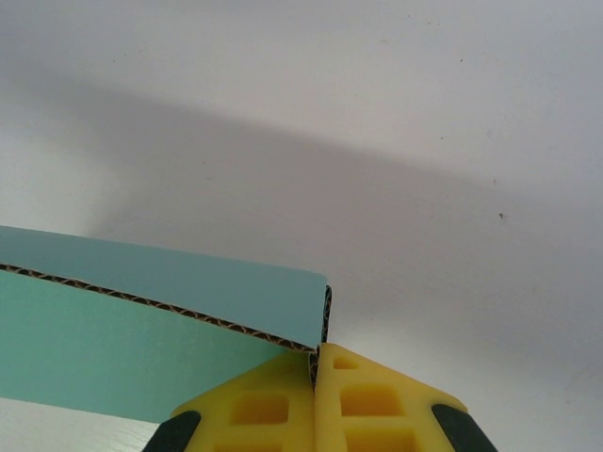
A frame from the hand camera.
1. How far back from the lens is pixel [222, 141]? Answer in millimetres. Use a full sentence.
Pixel [222, 141] has a depth from the camera of 229 mm.
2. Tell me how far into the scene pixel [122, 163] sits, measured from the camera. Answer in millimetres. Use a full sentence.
The depth of pixel [122, 163] is 232 mm.
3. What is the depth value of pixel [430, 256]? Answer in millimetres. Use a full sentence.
Pixel [430, 256] is at a depth of 200 mm.
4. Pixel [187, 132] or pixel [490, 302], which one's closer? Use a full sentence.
Of the two, pixel [490, 302] and pixel [187, 132], the one nearest the camera is pixel [490, 302].
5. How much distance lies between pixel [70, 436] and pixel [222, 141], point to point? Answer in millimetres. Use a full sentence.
The real-world distance between pixel [70, 436] and pixel [222, 141] is approximately 180 mm.
